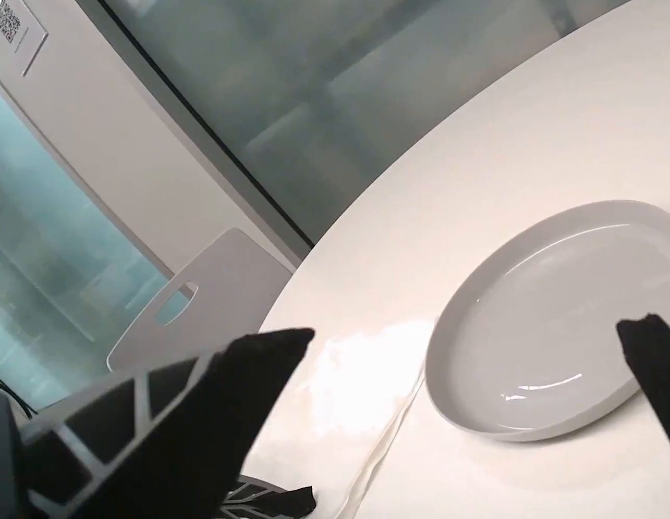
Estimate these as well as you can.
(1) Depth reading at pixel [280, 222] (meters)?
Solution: Roughly 1.48 m.
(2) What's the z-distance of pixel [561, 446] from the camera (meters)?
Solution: Looks like 0.24 m.
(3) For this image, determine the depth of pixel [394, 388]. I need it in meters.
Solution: About 0.38 m from the camera.
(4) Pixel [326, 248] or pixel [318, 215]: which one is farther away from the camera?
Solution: Looks like pixel [318, 215].
